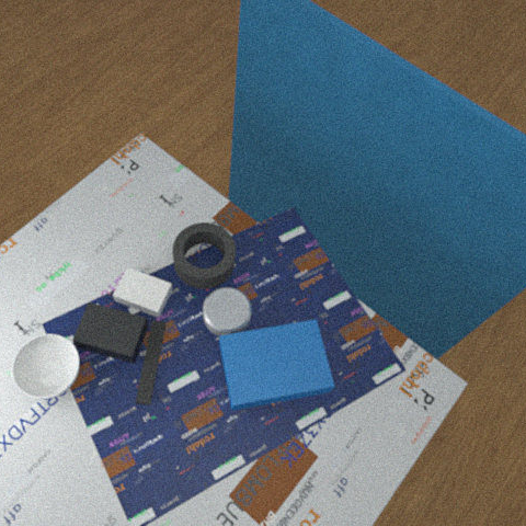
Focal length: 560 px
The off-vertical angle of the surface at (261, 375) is 90°.
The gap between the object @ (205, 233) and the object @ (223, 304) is 1.7 cm.
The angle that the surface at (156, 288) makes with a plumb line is 90°.
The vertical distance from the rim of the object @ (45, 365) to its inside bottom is 4.9 cm.
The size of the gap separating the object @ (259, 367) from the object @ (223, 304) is 0.6 cm.
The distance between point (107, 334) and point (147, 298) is 9.5 cm.
